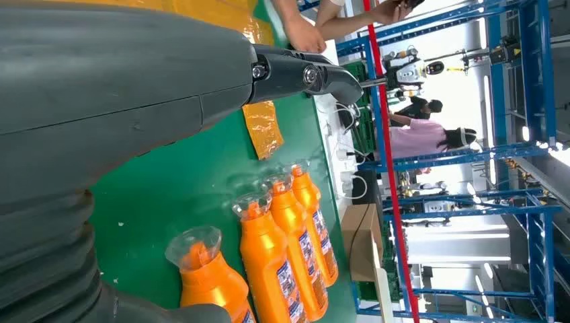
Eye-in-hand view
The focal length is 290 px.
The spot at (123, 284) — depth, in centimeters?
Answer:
28.1 cm.
